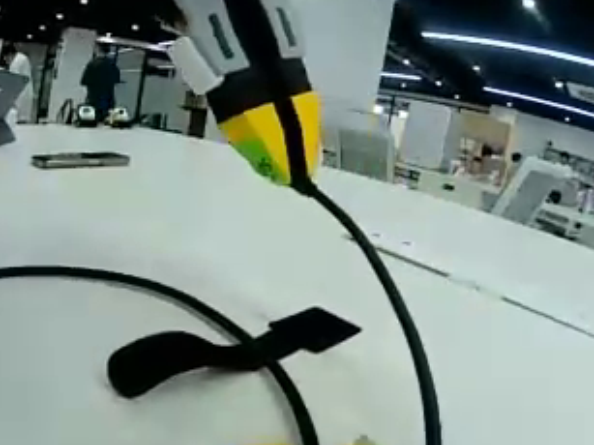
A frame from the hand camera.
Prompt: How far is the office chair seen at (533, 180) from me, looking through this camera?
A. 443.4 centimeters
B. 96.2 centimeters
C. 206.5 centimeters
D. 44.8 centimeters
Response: B. 96.2 centimeters

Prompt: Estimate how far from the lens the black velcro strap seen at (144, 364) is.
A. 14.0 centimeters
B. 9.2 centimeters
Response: A. 14.0 centimeters

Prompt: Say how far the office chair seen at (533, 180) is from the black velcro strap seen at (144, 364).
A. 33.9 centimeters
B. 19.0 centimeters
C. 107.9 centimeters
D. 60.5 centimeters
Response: C. 107.9 centimeters

